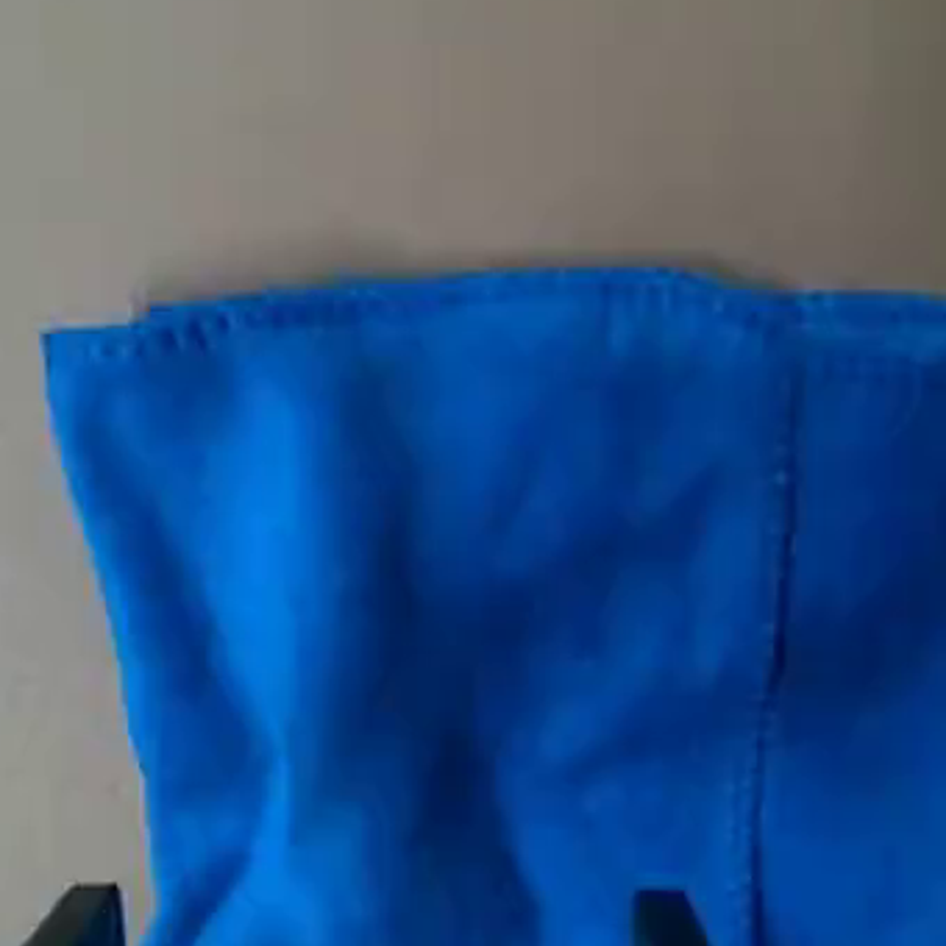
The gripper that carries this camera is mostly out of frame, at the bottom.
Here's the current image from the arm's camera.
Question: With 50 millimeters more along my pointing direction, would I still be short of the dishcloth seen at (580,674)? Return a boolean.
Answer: False

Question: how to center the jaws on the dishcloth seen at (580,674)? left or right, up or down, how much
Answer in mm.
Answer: Right 32 millimeters / up 28 millimeters

